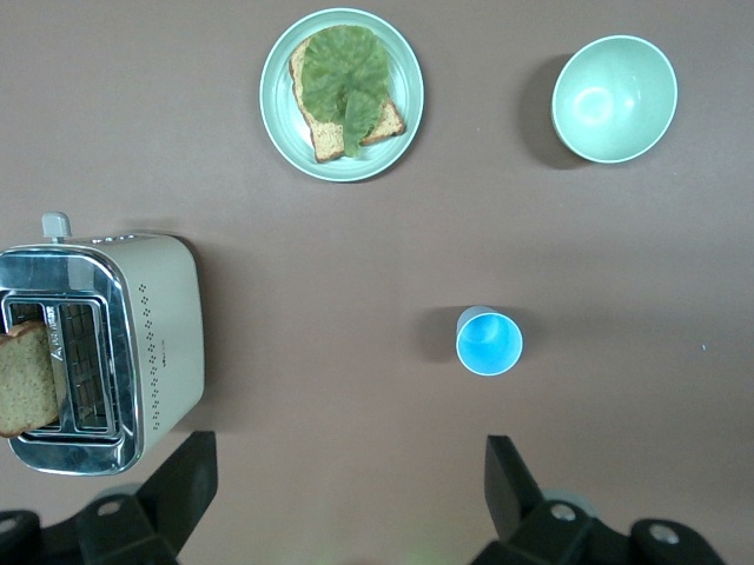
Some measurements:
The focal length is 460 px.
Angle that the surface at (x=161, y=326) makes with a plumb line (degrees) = 1 degree
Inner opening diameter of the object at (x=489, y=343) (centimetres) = 6.9 cm
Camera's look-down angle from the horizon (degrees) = 79 degrees
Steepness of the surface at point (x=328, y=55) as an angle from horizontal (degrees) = 1 degree
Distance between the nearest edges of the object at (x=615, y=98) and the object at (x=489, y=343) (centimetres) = 20.9 cm
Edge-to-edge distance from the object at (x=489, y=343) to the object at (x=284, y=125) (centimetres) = 20.0 cm
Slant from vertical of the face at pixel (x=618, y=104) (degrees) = 73 degrees
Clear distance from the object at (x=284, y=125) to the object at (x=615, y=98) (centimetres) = 15.2 cm
